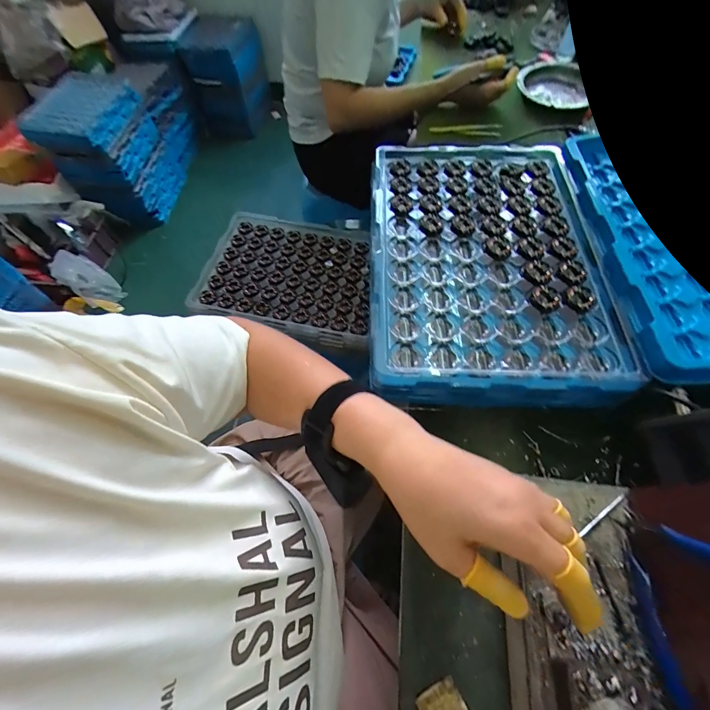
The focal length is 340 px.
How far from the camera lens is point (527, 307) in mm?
381

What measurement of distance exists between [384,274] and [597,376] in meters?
0.247

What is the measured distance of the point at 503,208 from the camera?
44.6cm

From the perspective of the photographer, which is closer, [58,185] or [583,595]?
[583,595]

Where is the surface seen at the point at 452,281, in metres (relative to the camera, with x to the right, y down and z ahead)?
(0.118, -0.088, 0.404)

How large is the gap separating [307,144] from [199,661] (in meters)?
0.962

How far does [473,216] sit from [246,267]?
0.463m

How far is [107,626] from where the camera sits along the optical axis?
14.5cm

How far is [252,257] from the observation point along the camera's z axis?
71.1cm

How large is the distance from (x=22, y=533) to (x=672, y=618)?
0.390 m

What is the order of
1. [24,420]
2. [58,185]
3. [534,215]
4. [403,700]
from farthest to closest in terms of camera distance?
[58,185]
[534,215]
[403,700]
[24,420]

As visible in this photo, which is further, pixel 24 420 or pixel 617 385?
pixel 617 385

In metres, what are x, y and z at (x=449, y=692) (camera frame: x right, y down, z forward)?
(0.077, 0.275, 0.273)

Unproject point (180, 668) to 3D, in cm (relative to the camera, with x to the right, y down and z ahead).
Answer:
(-8.7, 15.7, 16.8)

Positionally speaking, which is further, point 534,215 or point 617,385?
point 534,215

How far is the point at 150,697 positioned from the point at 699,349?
1.605ft

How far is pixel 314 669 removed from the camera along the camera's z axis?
0.238 metres

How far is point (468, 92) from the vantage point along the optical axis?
60.5 cm

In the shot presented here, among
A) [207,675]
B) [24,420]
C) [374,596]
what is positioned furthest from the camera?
[374,596]

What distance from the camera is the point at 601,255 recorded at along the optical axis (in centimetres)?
39.5

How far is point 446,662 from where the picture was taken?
284 mm

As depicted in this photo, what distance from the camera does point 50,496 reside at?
0.144 meters

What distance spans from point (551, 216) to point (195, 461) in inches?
19.26
